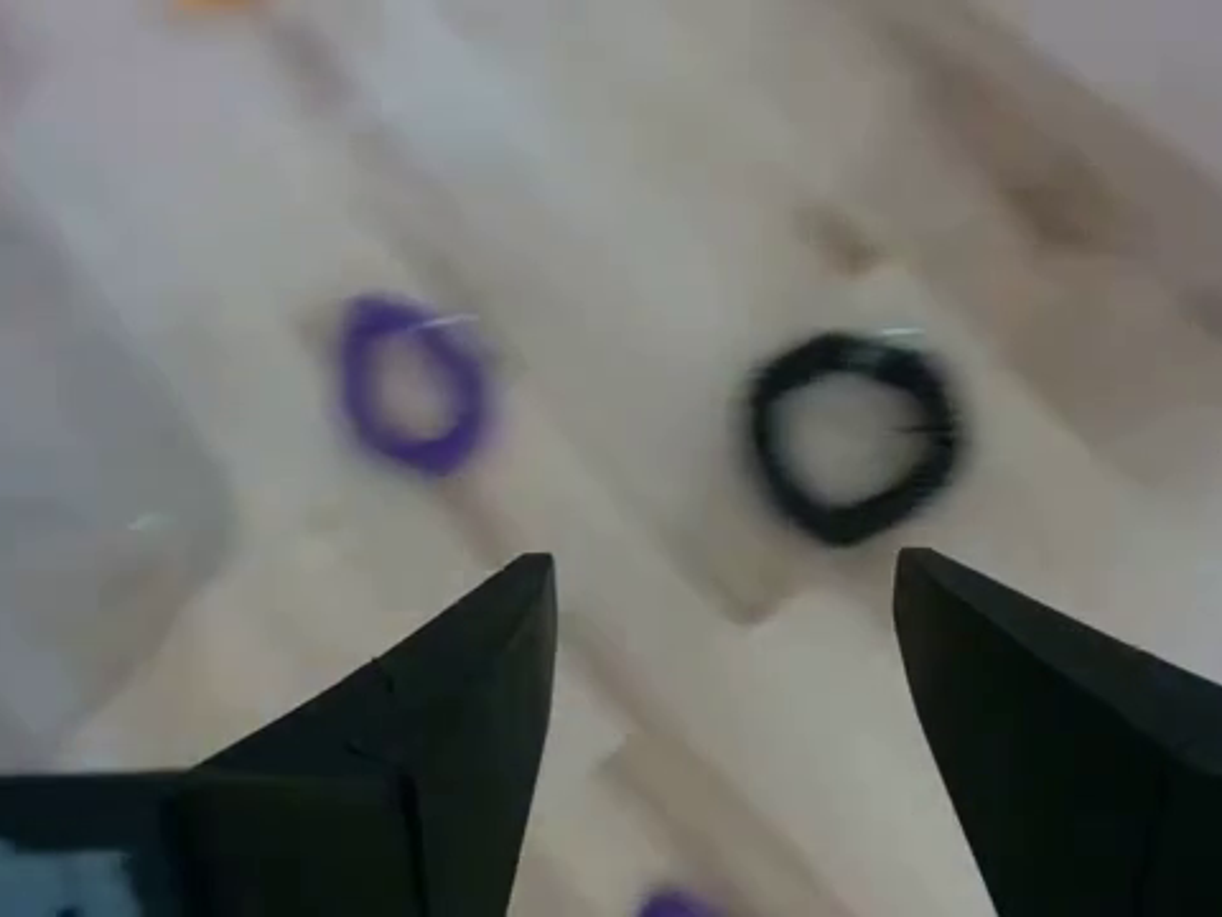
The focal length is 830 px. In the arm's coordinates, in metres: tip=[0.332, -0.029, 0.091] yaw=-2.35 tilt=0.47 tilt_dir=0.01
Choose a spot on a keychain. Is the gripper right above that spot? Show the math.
Keychain: at (849, 431)
Where the gripper would land: (841, 524)
Gap right in the picture ≈ 0.001 m
Gap up in the picture ≈ 0.022 m
Picture right, in the arm's axes = (cos(yaw), sin(yaw)) = (cos(-2.35), sin(-2.35)) = (-0.703, -0.711)
Picture up, in the arm's axes = (-sin(yaw), cos(yaw)) = (0.711, -0.703)
Move = gap right * picture right + gap up * picture up = 0.001 * (-0.703, -0.711) + 0.022 * (0.711, -0.703) = (0.015, -0.016) m
Goal = tip + move = (0.332, -0.029) + (0.015, -0.016) = (0.347, -0.045) m
Length of the move = sqrt(0.015^2 + (-0.016)^2) = 0.022 m
Lined up (within 0.02 m)? 0.022 >= 0.02, so no
